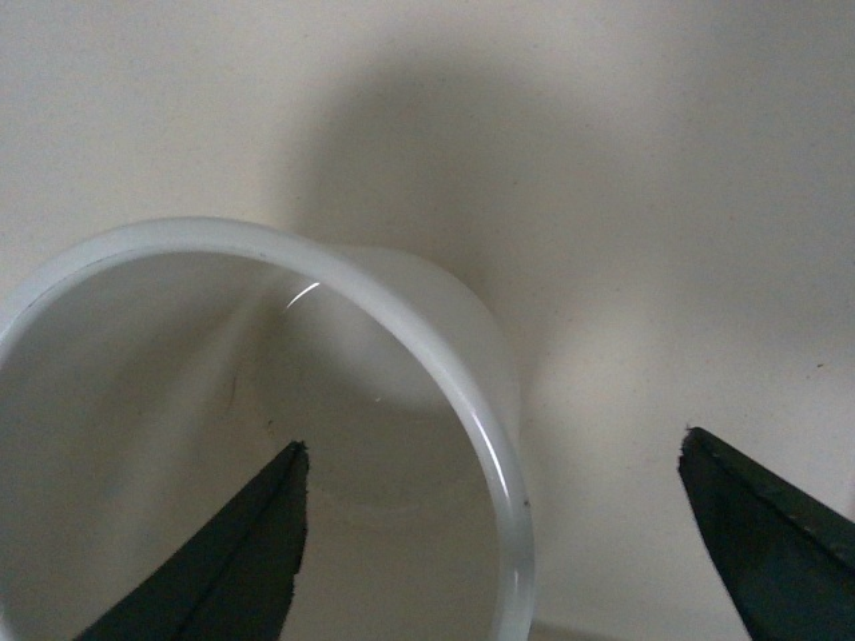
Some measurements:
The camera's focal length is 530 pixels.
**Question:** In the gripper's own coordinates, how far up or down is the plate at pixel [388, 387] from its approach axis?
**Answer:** down by 1.0 inches

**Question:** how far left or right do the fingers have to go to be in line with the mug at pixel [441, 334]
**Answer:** left by 0.2 inches

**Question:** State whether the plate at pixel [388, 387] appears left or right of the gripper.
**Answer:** left

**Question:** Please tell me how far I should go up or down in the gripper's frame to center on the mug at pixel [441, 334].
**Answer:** up by 1.2 inches

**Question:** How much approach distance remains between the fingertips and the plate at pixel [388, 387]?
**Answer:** 2.1 inches

